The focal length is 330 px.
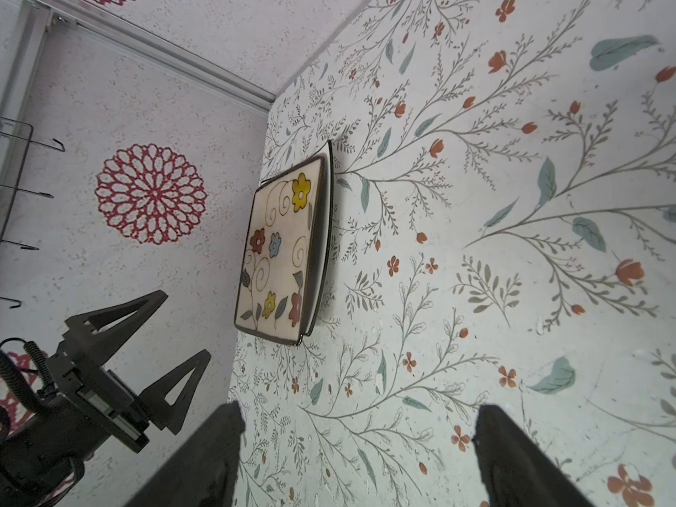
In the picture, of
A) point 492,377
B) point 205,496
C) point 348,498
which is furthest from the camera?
point 348,498

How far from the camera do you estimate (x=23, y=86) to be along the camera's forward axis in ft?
1.637

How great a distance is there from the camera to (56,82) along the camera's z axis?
53.8cm

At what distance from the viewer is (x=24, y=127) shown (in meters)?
0.503

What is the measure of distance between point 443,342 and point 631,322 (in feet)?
0.379

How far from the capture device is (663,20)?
157mm

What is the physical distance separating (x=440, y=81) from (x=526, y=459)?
291 millimetres

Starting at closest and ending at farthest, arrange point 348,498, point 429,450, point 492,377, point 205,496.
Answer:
point 205,496 → point 492,377 → point 429,450 → point 348,498

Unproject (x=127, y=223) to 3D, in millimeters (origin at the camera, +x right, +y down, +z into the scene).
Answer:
(-355, -50, 584)

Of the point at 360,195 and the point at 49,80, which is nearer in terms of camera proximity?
the point at 360,195

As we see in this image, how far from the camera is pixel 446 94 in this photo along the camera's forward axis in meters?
0.277

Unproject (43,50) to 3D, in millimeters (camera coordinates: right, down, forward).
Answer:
(-453, -294, 527)

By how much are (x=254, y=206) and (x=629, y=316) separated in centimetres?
49.1

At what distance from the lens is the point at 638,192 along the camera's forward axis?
158mm

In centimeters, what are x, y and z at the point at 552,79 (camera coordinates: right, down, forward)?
(14.1, -10.7, 20.2)

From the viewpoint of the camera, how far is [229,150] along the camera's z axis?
68.6cm

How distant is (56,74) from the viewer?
53.8cm

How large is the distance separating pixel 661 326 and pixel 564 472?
0.086 m

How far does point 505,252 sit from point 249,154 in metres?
0.610

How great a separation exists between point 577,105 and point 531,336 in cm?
13.5

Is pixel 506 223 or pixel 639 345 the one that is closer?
pixel 639 345

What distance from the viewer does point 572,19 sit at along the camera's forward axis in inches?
7.75

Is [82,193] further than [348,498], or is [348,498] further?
[82,193]
